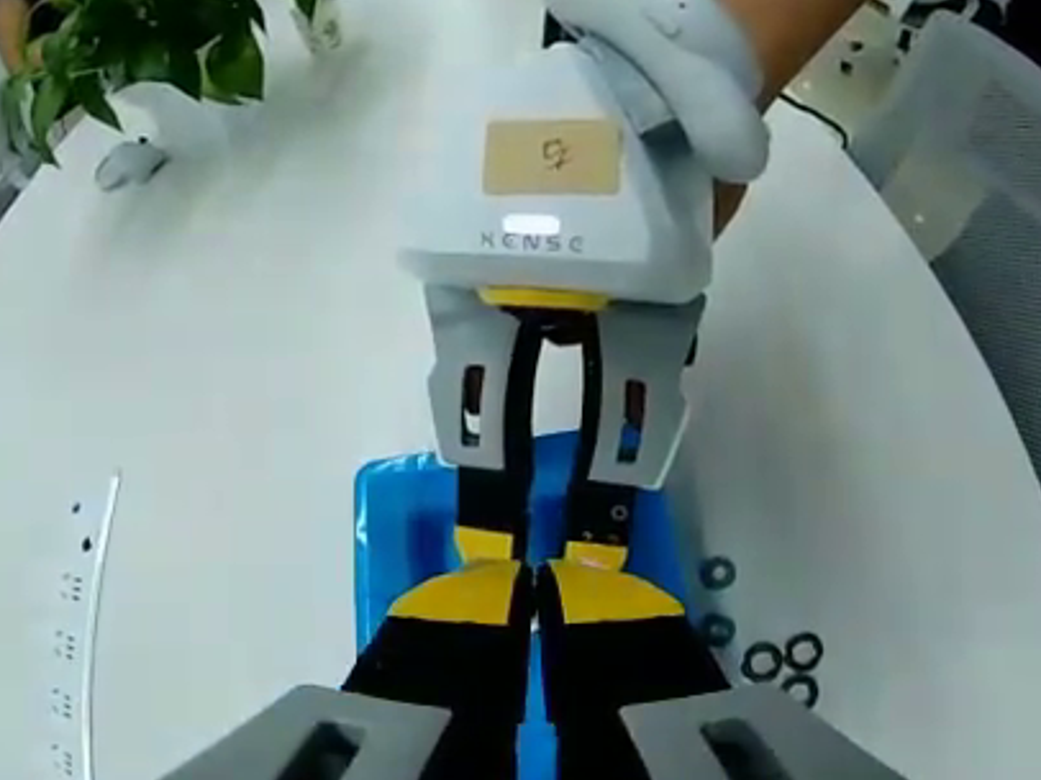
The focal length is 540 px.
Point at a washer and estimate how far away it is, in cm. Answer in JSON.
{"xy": [757, 673], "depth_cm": 18.3}
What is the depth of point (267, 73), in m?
0.654
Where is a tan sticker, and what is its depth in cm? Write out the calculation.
Pixel: (534, 155)
Opposite edges: (485, 156), (619, 156)
Size in the image = 619 − 485 = 134 px
True size ≈ 2.5 cm
Distance from the camera = focal length × true size ÷ size in the image = 540 × 2.5 ÷ 134 = 10.1 cm
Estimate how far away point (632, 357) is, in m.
0.160
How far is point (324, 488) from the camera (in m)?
0.263
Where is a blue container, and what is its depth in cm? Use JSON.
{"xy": [403, 493], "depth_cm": 22.5}
